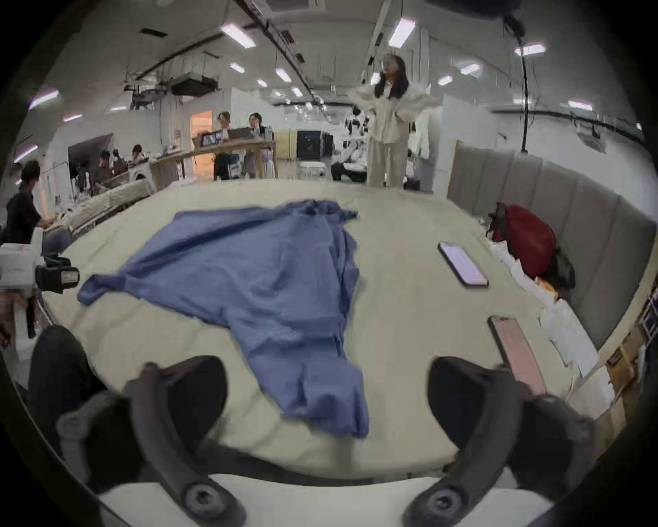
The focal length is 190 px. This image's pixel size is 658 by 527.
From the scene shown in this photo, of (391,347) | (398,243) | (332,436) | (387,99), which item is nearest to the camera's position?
(332,436)

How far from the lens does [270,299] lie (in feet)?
0.890

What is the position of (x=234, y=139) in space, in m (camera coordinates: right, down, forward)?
(-1.110, -1.468, 1.822)

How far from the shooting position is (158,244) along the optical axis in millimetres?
375

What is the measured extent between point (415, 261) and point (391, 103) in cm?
148.8

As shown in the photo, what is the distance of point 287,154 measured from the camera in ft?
22.417

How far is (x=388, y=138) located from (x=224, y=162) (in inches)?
88.23

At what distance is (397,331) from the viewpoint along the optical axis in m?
0.245

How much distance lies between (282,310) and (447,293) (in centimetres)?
28.5

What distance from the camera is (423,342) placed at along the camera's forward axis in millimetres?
229

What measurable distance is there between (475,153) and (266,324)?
3.623ft

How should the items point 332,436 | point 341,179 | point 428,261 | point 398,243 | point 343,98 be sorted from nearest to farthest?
point 332,436, point 428,261, point 398,243, point 341,179, point 343,98

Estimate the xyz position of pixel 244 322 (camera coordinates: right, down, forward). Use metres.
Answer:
(-0.102, 0.071, 0.214)

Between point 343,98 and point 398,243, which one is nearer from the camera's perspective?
point 398,243

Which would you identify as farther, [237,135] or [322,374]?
[237,135]

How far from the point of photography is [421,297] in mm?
304

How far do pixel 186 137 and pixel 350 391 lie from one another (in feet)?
28.395

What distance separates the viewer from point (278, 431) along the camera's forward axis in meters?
0.132

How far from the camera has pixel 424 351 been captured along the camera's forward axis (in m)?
0.218

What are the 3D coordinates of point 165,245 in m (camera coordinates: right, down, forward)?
(-0.373, -0.041, 0.341)

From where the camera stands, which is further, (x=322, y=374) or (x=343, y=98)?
(x=343, y=98)

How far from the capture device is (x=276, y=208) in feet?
1.819

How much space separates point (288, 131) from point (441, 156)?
641.4 cm
